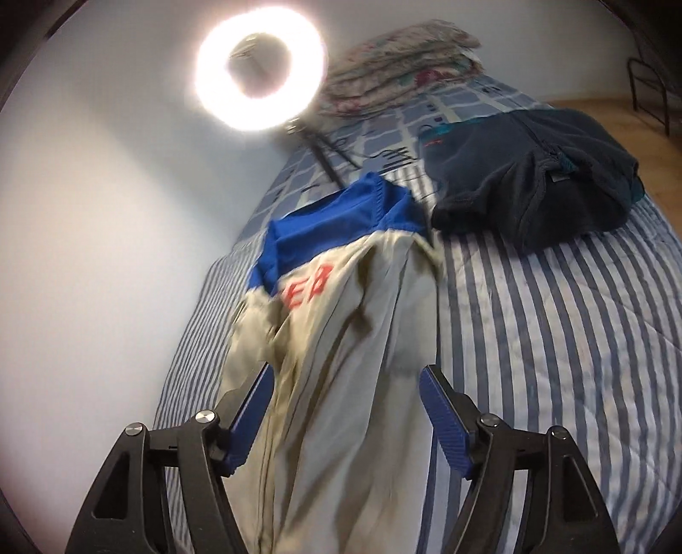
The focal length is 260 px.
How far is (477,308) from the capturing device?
23.0 cm

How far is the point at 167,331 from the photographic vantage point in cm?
61.3

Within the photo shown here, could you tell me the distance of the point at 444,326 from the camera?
24.0cm

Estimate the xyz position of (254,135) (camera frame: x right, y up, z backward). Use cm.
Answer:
(-41.8, 74.9, -102.8)

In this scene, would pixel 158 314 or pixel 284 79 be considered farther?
pixel 158 314

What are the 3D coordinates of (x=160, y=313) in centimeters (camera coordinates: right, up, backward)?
(-50.8, -5.5, -60.2)

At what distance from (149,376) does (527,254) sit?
2.667 ft

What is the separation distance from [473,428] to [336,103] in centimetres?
113.5

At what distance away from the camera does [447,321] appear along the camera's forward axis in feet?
0.791

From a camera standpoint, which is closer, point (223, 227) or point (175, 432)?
point (175, 432)

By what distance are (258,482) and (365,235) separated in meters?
0.360

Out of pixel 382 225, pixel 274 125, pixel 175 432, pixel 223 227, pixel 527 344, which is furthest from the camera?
pixel 223 227

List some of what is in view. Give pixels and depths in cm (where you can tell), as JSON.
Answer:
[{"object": "jacket", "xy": [341, 426]}, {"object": "striped bed", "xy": [554, 341], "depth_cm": 16.6}, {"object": "ring light", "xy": [260, 68]}, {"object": "dark navy fleece", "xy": [533, 188], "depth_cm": 21.0}, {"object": "folded floral quilt", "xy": [401, 60]}]

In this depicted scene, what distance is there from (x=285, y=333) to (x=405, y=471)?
203 mm

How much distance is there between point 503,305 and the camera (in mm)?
215

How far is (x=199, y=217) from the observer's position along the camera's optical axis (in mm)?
758

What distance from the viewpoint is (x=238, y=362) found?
0.327 metres

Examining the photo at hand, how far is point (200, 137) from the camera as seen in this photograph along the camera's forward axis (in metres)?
0.769
